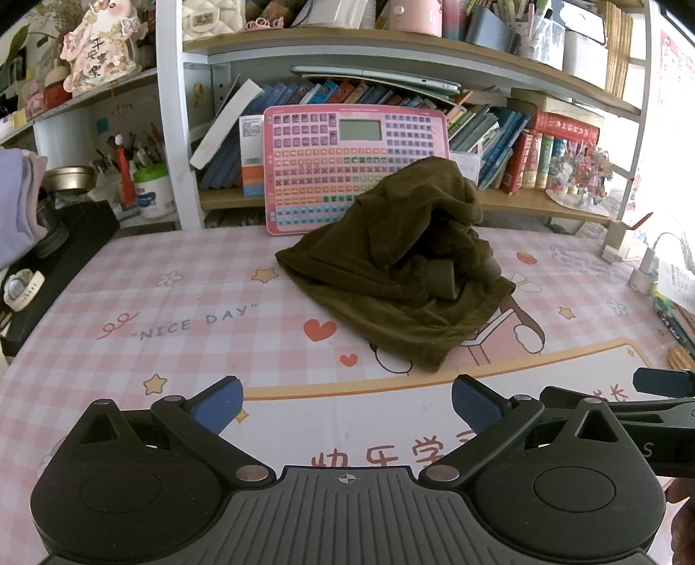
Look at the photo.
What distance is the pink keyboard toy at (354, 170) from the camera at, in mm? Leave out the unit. 482
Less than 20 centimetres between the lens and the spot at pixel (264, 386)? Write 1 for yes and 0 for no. 0
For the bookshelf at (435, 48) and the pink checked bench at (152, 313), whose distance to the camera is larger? bookshelf
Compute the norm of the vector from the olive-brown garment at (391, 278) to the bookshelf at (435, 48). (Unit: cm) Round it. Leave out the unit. 41
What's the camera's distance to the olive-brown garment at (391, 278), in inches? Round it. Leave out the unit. 14
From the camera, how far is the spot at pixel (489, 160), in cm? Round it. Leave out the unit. 56
